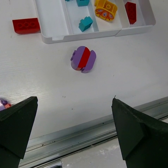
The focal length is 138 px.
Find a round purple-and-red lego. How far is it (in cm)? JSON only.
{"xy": [83, 58], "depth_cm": 36.9}
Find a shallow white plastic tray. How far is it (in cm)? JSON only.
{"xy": [73, 36], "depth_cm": 37.3}
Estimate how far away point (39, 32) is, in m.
0.378
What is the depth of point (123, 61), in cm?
43.5
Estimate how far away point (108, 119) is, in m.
0.405
